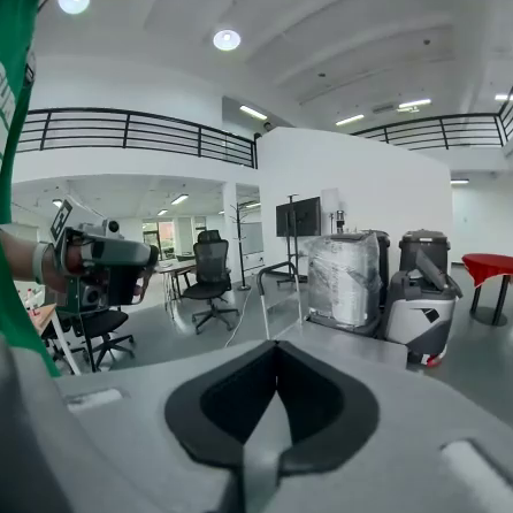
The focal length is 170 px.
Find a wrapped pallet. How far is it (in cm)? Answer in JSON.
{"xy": [345, 280], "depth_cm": 149.8}
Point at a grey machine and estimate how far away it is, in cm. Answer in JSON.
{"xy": [426, 303], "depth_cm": 103.4}
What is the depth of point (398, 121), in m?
4.859
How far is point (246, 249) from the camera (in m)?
4.736
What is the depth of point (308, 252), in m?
1.766
